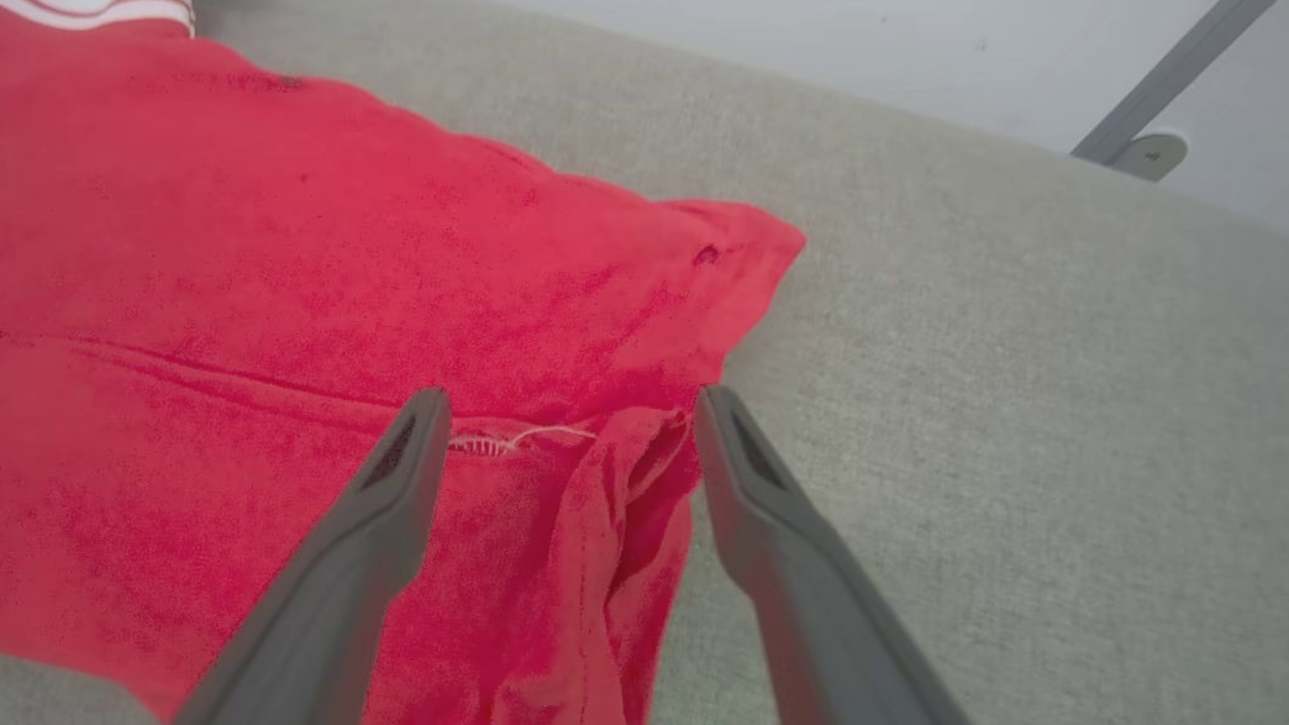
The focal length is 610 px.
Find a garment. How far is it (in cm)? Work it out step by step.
Position in the image: (183, 255)
Opposite edges: (115, 678), (310, 78)
Apparent size = √((310 - 115)² + (678 - 78)²) = 631 px
Physical size ≈ 21.6 cm
Distance = focal length × physical size / apparent size = 610 × 21.6 / 631 = 20.9 cm
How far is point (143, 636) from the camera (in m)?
0.152
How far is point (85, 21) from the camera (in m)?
0.263
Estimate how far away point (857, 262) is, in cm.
23.7
